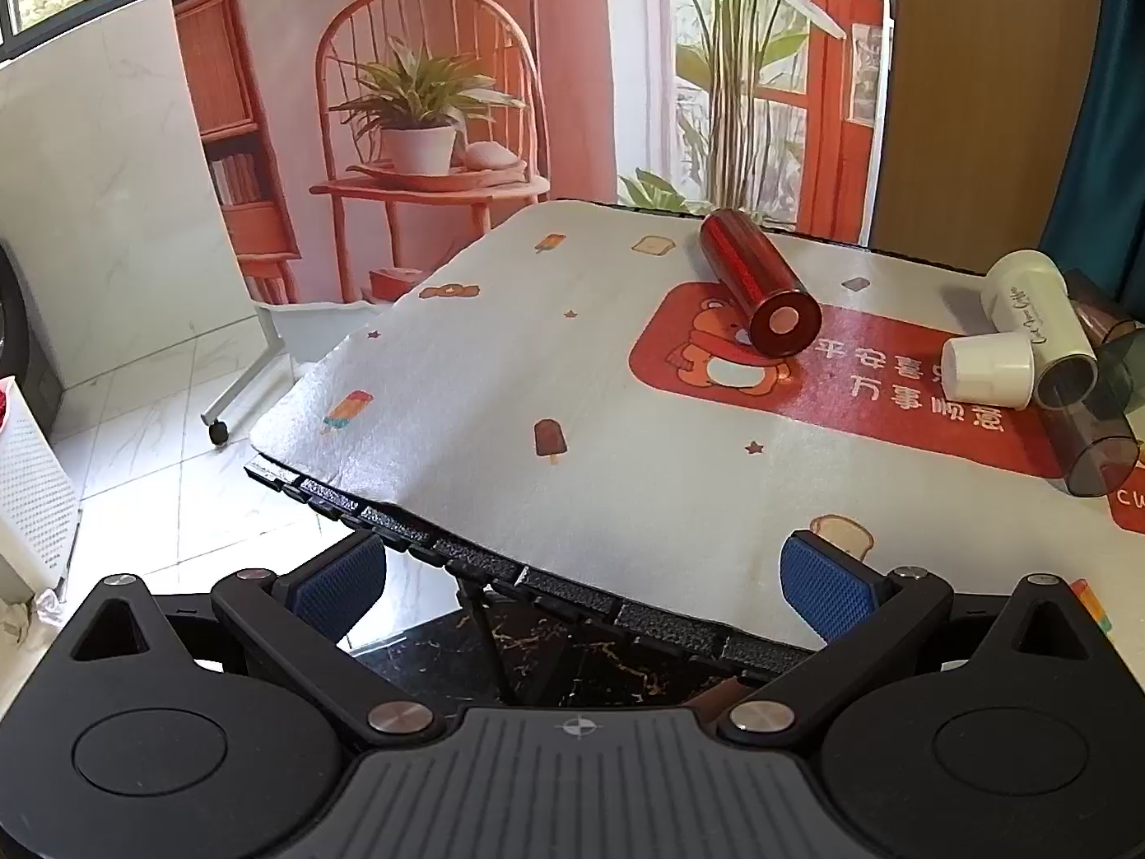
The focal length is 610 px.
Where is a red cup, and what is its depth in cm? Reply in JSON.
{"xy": [757, 282], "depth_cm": 47.0}
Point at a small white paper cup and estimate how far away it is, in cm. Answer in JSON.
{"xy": [989, 371], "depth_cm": 38.3}
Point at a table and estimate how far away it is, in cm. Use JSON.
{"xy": [591, 593], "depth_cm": 31.6}
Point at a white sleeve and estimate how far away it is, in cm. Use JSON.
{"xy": [1037, 319], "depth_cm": 39.1}
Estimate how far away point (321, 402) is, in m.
0.453
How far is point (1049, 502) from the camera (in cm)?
32.7
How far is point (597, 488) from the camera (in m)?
0.374
